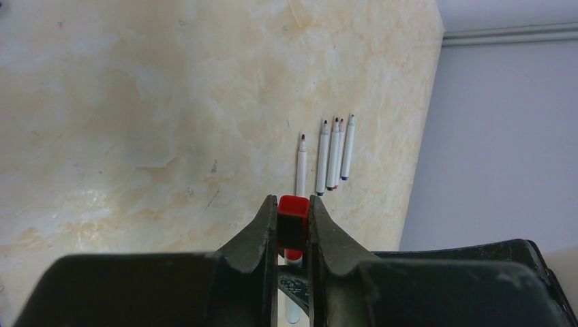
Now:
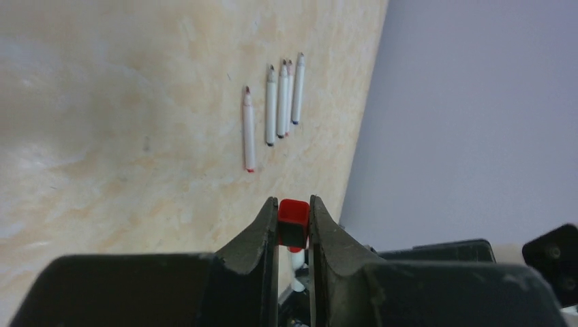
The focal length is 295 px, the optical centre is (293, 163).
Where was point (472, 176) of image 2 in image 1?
hidden
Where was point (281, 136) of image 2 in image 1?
[330, 188]
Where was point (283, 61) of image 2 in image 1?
[336, 118]
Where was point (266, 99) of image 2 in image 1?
[319, 150]
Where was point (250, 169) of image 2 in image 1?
hidden
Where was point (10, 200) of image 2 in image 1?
[107, 187]
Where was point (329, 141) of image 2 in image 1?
[377, 206]
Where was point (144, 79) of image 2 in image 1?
[222, 110]
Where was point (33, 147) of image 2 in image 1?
[133, 147]
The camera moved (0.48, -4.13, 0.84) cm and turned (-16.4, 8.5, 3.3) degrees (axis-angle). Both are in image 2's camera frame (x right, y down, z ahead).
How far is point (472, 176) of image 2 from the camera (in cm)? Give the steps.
In image 1: hidden, so can't triangulate
Depth ≈ 67.8 cm
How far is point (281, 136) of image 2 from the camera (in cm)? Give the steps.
In image 1: (330, 188)
Lens distortion: small
With the camera's turn undone = (330, 188) rotated by (16.4, -8.5, -3.3) degrees = (285, 102)
Shift in y = 102 - 136 = -34 px
Pixels from centre = 102 - 163 = -61 px
Depth = (focal length × move down - pixels from centre × move ahead) / shift = (295 × (-4.13) - (-61) × 0.84) / (-34) = (-1218.35 - (-51.24)) / (-34) = -1167.11 / (-34) = 34.3 cm
